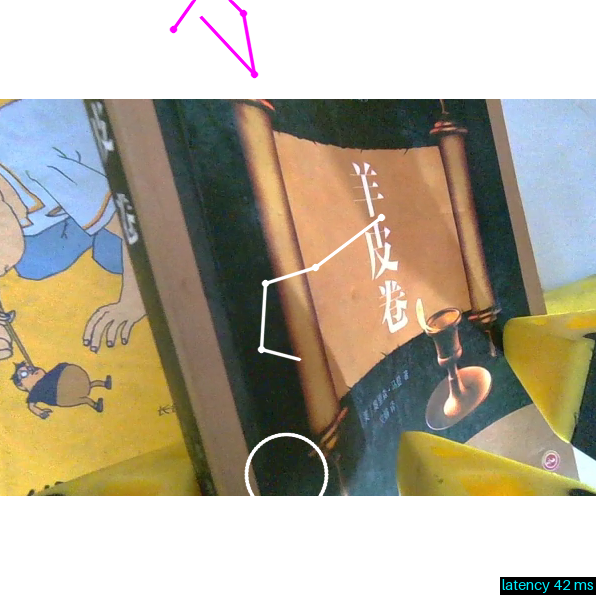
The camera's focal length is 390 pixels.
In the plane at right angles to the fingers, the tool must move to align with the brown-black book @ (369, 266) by one centimetre right and four centimetres up.
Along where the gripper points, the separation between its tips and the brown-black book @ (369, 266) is three centimetres.
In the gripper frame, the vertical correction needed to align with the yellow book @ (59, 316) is two centimetres up.
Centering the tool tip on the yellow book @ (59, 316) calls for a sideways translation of seven centimetres left.
